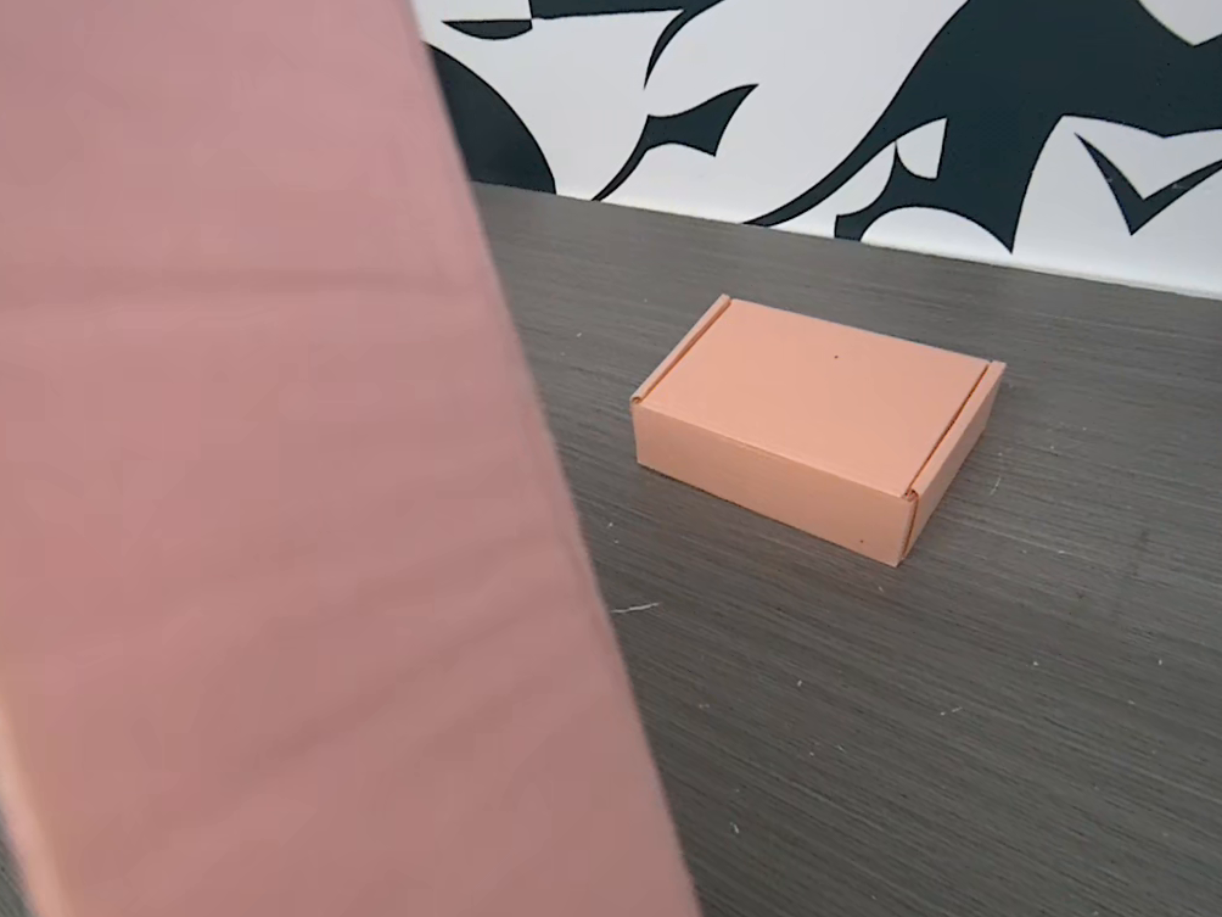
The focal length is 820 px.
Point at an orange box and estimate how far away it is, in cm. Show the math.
Location: (823, 424)
Endpoints: (668, 356), (958, 468)
Size in the image = √((958 - 668)² + (468 - 356)²) = 311 px
Real size ≈ 15.6 cm
Distance from the camera = focal length × real size / size in the image = 820 × 15.6 / 311 = 41.1 cm
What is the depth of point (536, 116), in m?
0.731
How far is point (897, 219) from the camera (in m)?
0.582
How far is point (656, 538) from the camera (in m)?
0.432
